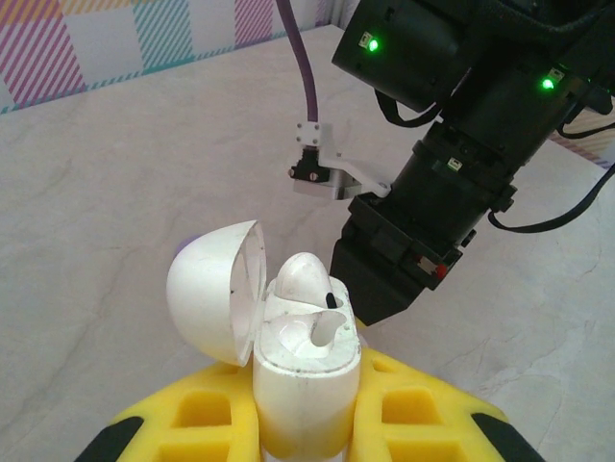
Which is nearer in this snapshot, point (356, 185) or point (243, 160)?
point (356, 185)

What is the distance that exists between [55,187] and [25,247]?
7.7cm

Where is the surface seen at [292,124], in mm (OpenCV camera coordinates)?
(-13, -144, 506)

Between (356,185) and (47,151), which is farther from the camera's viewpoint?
(47,151)

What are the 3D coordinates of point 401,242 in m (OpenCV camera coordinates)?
(0.055, 0.005, 0.208)

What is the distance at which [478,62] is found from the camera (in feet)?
0.643

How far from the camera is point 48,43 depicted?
45.4cm

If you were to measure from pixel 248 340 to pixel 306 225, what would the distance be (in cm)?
32.0

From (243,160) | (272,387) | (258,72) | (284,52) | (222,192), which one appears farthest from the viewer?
(284,52)

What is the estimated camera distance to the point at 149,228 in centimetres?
35.9

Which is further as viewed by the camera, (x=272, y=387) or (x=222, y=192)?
(x=222, y=192)

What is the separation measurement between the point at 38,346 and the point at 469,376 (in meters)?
0.334

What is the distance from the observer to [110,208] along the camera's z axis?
36.8 cm

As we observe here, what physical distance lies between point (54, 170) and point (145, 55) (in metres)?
0.256

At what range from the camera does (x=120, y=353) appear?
10.99 inches

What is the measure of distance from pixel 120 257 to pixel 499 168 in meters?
0.303

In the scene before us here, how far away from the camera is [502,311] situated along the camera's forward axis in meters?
0.354

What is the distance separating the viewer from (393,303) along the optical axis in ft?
0.749

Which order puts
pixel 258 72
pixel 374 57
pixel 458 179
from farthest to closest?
1. pixel 258 72
2. pixel 458 179
3. pixel 374 57

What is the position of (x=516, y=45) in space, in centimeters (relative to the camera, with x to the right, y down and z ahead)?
(10.4, -9.0, 18.0)

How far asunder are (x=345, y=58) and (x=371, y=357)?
0.162 m

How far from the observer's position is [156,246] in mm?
346

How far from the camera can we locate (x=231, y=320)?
0.062 m
